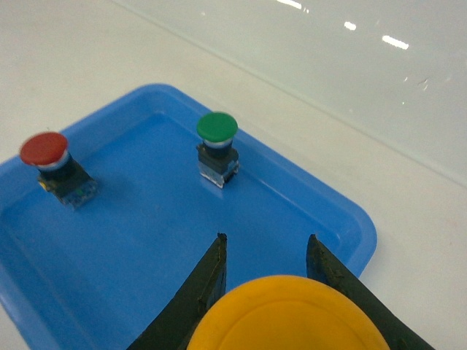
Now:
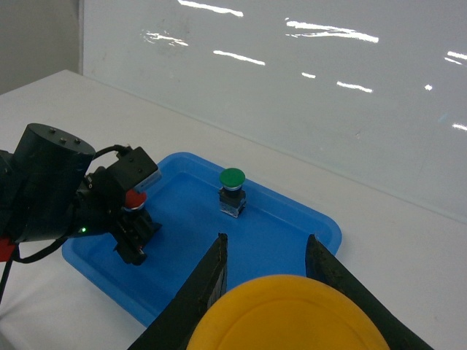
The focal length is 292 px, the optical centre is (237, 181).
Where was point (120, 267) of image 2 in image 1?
[35, 242]
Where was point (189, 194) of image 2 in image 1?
[161, 145]
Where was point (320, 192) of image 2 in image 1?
[351, 165]
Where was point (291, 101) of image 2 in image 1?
[328, 24]
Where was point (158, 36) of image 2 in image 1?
out of view
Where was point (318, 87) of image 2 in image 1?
[375, 1]
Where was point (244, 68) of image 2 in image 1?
out of view
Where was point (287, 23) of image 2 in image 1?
out of view
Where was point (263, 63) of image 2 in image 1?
out of view
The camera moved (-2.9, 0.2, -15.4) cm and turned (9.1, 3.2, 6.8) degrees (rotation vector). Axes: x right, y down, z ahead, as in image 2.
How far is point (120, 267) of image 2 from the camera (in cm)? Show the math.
In image 1: (35, 242)
Lens distortion: small
Corrected for the turn = (35, 242) rotated by (-9.1, -3.2, -6.8) degrees = (10, 324)
Shift in x = 10 - 120 = -110 px
Pixels from centre = 10 - 237 = -227 px
Depth = (focal length * move right - pixels from centre * move ahead) / shift = (292 * (-2.9) - (-227) * (-15.4)) / (-110) = (-846.8 - 3495.8) / (-110) = -4342.6 / (-110) = 39.5 cm
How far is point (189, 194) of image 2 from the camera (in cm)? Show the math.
In image 1: (161, 145)
Lens distortion: small
Corrected for the turn = (161, 145) rotated by (-9.1, -3.2, -6.8) degrees = (143, 202)
Shift in x = 143 - 189 = -46 px
Pixels from centre = 143 - 237 = -94 px
Depth = (focal length * move right - pixels from centre * move ahead) / shift = (292 * (-2.9) - (-94) * (-15.4)) / (-46) = (-846.8 - 1447.6) / (-46) = -2294.4 / (-46) = 49.9 cm
